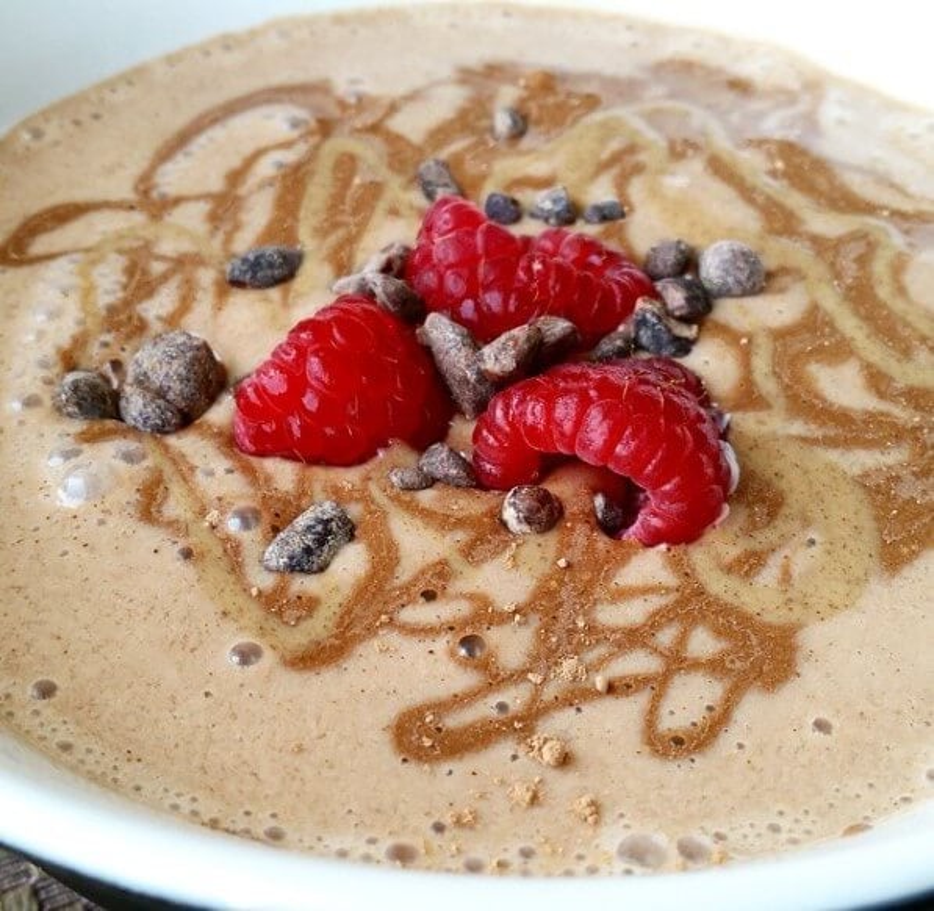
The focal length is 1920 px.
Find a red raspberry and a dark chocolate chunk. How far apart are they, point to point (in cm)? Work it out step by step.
Red raspberry: at (615, 437), depth ≈ 16.1 cm
Dark chocolate chunk: at (457, 362), depth ≈ 17.2 cm
Gap across the image ≈ 1.5 cm
Depth gap = 17.2 − 16.1 = 1.1 cm
Distance = √(gap across the image² + depth gap²) = √(1.5² + 1.1²) = 1.9 cm
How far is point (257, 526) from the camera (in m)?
0.17
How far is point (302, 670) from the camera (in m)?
0.16
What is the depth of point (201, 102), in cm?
22.4
